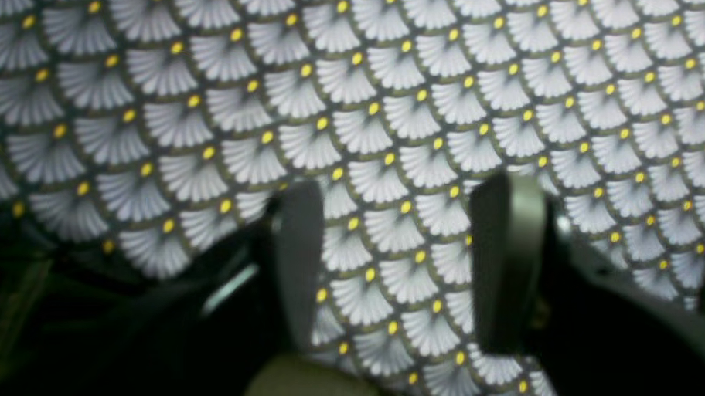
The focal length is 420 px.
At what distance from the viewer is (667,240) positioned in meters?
0.229

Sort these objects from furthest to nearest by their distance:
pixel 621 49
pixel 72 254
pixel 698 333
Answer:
pixel 621 49
pixel 72 254
pixel 698 333

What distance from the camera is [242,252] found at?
8.8cm

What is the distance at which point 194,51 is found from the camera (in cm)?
22.3

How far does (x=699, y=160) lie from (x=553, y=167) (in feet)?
0.325

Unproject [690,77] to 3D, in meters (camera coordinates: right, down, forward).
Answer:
(0.210, -0.075, 0.243)

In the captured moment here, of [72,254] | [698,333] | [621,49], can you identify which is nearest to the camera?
[698,333]

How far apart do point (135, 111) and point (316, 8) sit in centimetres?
10.3

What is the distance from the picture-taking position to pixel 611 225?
0.228 metres

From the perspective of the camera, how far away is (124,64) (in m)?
0.220

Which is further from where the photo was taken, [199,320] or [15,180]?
[15,180]

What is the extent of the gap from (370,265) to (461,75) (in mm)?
118

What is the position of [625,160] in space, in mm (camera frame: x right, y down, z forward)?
(162, -23, 234)

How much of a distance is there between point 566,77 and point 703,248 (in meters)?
0.135

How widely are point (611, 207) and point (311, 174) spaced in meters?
0.172

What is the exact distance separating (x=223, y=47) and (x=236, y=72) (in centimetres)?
1.4

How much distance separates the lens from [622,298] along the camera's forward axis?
6.5 centimetres

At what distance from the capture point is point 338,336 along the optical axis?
0.208 metres

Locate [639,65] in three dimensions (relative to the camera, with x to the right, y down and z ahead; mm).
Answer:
(175, -81, 243)

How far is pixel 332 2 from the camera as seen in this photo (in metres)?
0.232

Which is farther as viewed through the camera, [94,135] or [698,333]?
[94,135]

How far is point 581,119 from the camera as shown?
0.237 m

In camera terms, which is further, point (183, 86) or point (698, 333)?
point (183, 86)
